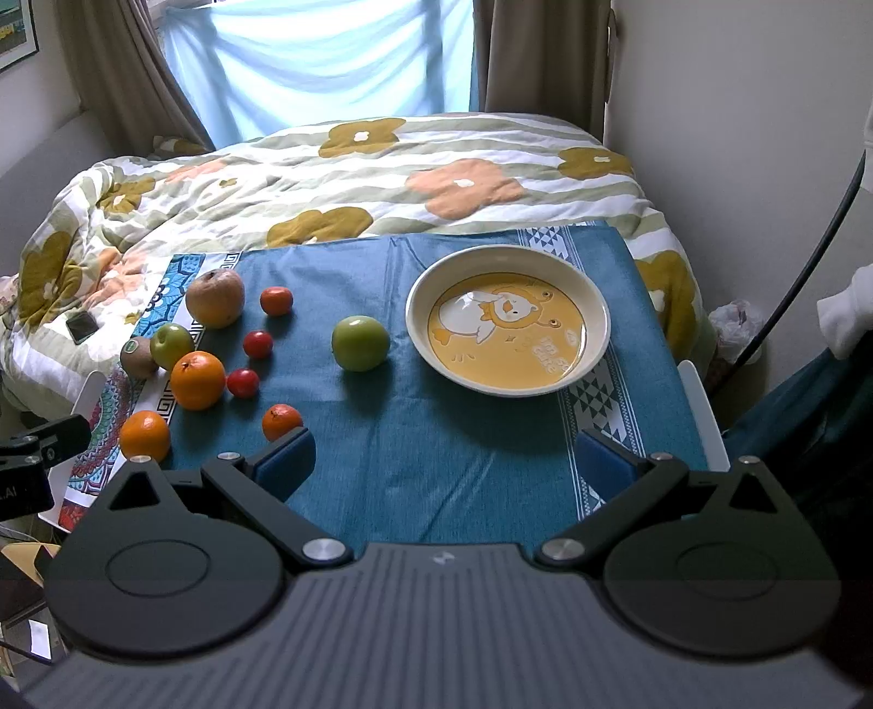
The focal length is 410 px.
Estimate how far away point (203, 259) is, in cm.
52.2
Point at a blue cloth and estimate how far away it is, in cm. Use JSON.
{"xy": [419, 456], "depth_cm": 32.5}
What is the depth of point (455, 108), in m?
1.547
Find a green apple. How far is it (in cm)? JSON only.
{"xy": [359, 343], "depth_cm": 35.7}
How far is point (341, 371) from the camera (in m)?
0.386
